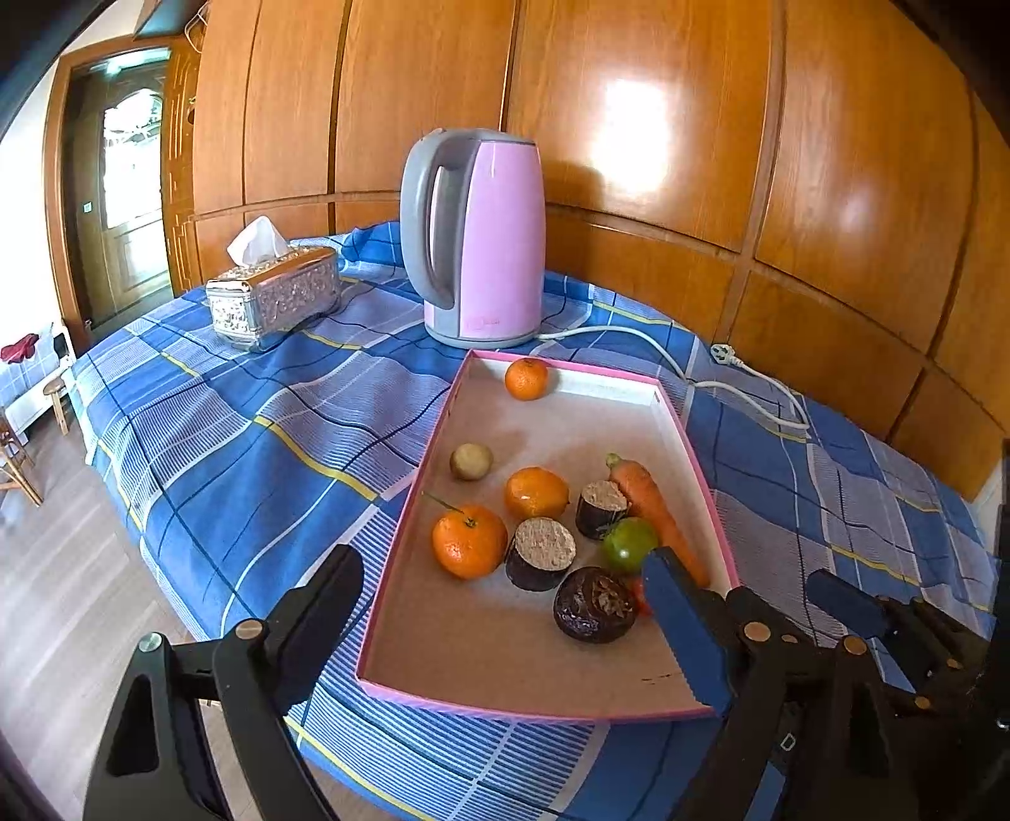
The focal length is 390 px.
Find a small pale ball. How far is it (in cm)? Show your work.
Location: (471, 460)
Edges: (449, 462), (493, 462)
Apparent size = 493 − 449 = 44 px
Physical size ≈ 2.9 cm
Distance = focal length × physical size ÷ apparent size = 390 × 2.9 ÷ 44 = 25.7 cm
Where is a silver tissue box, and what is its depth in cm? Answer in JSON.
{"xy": [275, 297], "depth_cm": 39.0}
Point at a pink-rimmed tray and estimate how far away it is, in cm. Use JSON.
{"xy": [673, 426], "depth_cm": 29.9}
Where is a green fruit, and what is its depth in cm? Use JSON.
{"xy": [627, 544], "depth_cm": 19.7}
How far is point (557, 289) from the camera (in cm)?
53.9
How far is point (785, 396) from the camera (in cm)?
42.5
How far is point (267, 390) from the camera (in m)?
0.319
